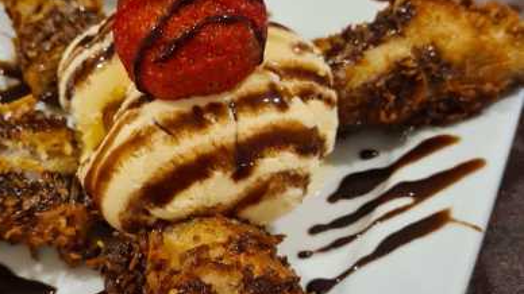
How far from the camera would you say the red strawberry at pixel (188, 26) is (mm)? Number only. 291
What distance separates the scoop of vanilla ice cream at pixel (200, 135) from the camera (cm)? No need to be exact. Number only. 30
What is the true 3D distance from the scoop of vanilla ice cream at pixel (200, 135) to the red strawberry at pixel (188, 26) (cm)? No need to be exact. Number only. 3
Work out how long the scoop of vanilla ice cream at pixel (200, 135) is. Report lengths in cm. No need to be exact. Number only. 7
